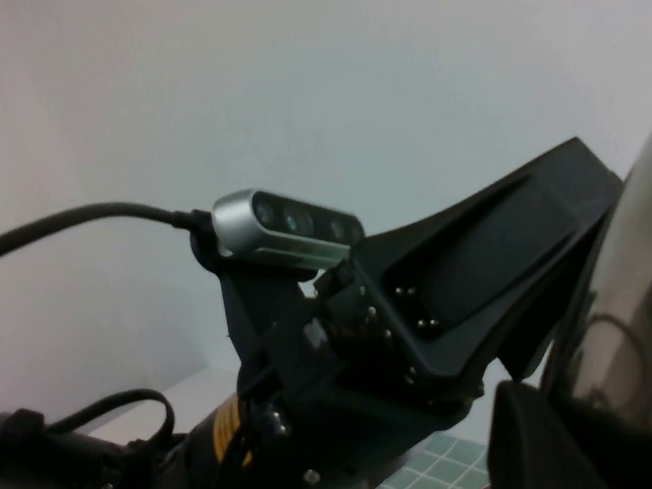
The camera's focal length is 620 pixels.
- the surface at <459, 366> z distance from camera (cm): 19
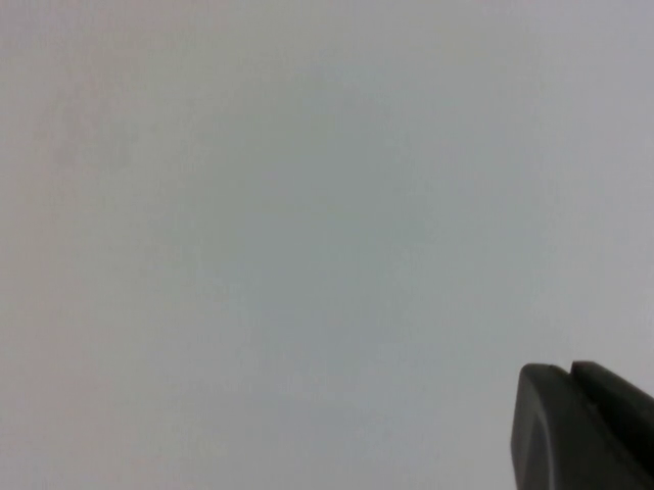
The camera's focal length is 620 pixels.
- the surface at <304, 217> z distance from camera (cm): 46
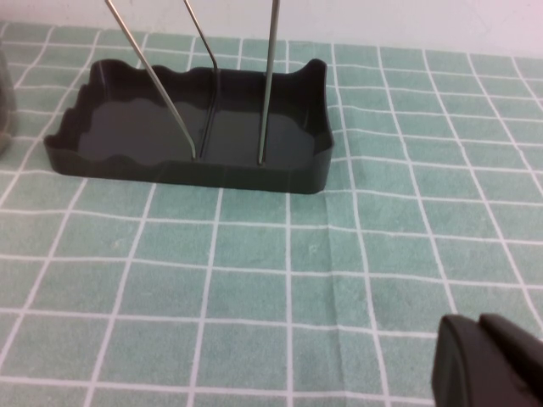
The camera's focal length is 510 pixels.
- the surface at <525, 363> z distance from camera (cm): 9
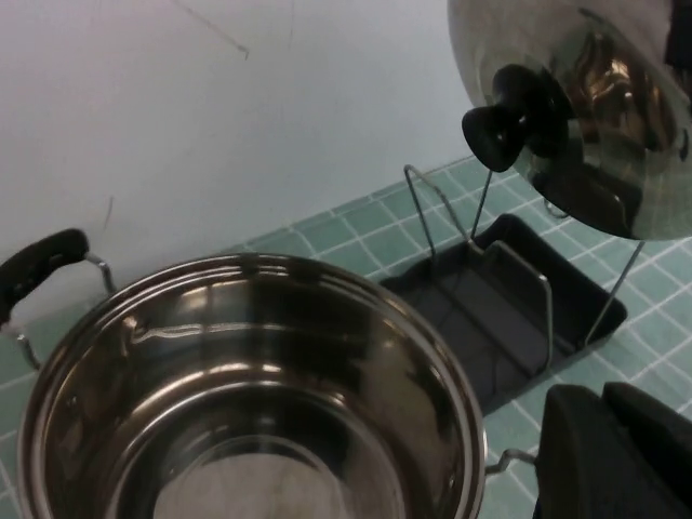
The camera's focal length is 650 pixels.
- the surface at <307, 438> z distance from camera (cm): 47
